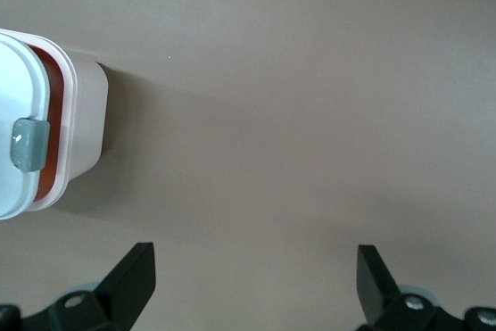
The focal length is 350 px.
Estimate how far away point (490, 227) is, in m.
0.599
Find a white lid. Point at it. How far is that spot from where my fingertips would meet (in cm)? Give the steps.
Where the fingertips would meet: at (259, 253), depth ≈ 16.4 cm
White lid: at (21, 79), depth ≈ 41.0 cm
Ahead = object depth − fingertip depth = 41.0 − 16.4 = 24.6 cm
Right of the fingertips ≈ -30.1 cm
Down from the fingertips ≈ -11.8 cm
Distance = √(ahead² + right² + down²) = √(24.6² + (-30.1)² + (-11.8)²) = 40.6 cm
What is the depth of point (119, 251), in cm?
62.5
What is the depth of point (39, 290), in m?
0.639
